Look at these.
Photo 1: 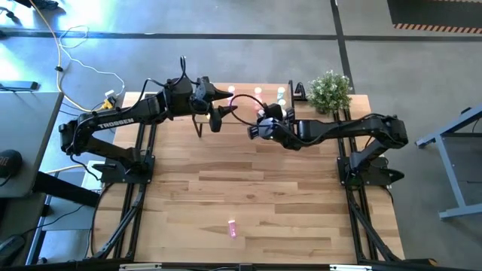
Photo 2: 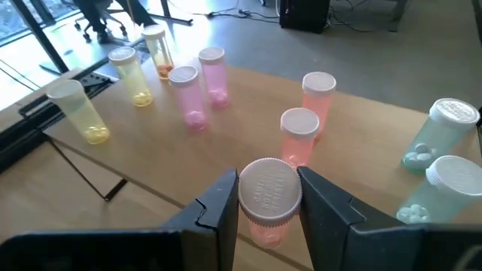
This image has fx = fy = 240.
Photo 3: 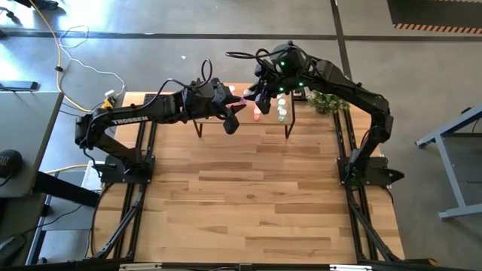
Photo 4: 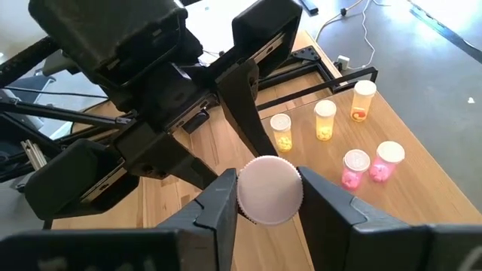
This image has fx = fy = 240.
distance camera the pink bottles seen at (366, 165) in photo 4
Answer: roughly 26.1 centimeters
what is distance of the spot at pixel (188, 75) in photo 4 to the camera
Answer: roughly 15.1 centimeters
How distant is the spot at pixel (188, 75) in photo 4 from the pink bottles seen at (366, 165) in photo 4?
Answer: roughly 21.0 centimeters
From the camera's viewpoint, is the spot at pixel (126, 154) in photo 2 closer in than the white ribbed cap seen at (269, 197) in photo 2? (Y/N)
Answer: N
